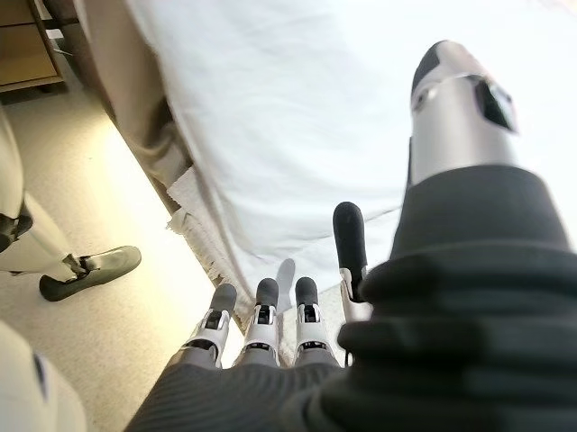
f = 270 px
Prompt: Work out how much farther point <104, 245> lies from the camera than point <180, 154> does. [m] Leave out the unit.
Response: 0.250

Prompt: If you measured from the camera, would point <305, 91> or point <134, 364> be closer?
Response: point <305, 91>

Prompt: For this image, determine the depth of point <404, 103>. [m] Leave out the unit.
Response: 0.312

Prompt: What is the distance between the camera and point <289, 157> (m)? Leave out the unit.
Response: 0.314

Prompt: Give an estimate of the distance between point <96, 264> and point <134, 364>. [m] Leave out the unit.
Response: 0.215

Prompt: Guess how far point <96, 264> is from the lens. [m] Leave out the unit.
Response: 0.574

